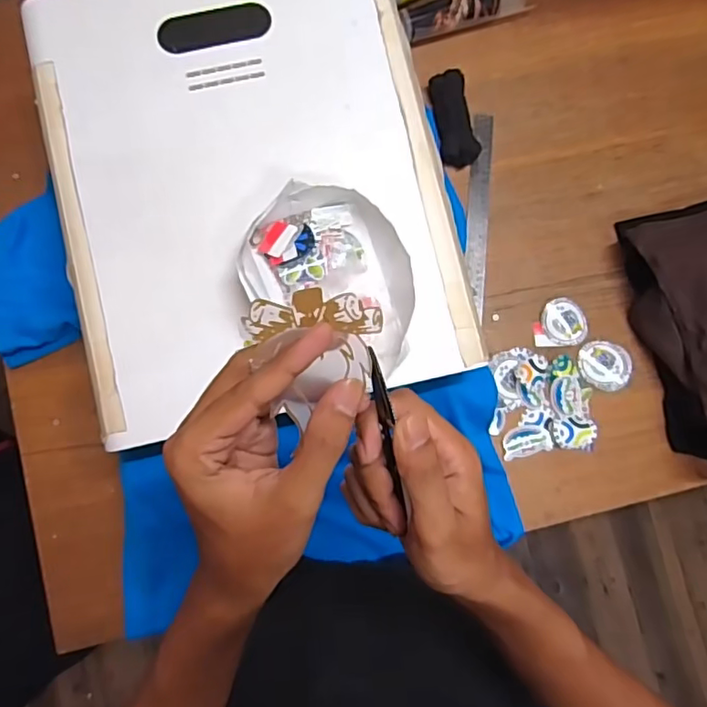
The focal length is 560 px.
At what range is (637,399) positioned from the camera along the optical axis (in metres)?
0.768

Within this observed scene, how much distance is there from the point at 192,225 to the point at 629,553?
1424 millimetres

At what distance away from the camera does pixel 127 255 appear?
22.93 inches

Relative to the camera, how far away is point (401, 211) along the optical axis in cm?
61.0

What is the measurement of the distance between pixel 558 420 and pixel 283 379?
57.5cm

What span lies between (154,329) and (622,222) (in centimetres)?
63.4

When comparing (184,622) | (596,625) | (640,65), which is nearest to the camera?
(184,622)

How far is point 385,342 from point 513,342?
264 millimetres

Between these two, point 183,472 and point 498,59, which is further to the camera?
point 498,59

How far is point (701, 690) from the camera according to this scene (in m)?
1.459

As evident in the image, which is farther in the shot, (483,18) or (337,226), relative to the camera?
(483,18)

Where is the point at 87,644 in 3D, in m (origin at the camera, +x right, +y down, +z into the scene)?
(-0.328, 0.357, 0.652)

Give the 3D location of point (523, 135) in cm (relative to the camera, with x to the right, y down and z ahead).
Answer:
(23.6, -30.4, 83.2)

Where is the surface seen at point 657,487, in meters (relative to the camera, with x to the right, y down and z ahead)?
(0.392, 0.176, 0.756)

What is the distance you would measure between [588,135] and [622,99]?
0.243 feet

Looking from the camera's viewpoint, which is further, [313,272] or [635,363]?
[635,363]

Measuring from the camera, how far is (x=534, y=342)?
778 mm

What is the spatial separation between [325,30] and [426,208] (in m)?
0.221

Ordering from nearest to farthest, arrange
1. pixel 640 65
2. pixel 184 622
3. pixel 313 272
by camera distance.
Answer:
pixel 184 622 < pixel 313 272 < pixel 640 65

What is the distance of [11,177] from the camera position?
752 mm

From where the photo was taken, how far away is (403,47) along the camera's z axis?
648mm

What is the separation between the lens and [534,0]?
86.1 centimetres

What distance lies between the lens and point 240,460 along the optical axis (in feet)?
0.974
